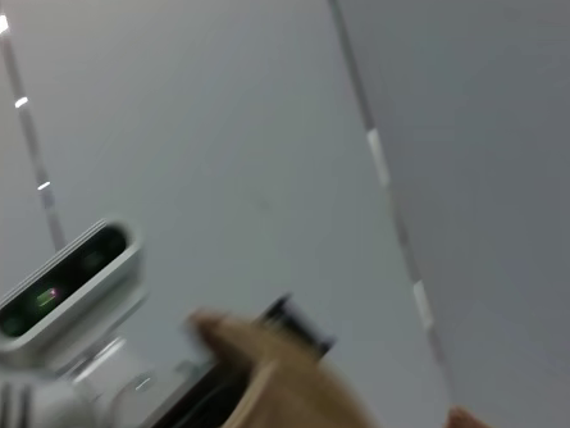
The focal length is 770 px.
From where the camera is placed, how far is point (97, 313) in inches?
13.69

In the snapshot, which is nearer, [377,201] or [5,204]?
[5,204]

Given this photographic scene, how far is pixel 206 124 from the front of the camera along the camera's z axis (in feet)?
2.877

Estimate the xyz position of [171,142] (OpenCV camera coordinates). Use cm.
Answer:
(-12.6, -7.9, 85.9)

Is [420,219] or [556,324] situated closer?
[556,324]

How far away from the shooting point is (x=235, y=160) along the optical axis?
34.59 inches

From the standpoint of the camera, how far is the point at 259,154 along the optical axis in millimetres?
889

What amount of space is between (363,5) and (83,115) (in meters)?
0.336

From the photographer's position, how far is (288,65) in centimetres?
92.4

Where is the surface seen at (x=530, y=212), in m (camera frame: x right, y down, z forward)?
(0.223, -0.001, 0.717)

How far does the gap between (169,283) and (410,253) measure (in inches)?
11.20

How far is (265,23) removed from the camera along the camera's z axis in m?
0.925

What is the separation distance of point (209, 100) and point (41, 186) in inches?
8.29

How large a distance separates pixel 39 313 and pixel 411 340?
63.8 cm

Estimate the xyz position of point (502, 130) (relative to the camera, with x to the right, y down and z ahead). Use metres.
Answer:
(0.199, -0.077, 0.726)

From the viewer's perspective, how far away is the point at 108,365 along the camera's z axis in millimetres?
354

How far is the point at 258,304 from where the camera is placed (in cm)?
85.2

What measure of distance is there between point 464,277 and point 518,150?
0.174m

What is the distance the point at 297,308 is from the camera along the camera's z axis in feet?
2.842

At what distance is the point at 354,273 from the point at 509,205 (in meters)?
0.216
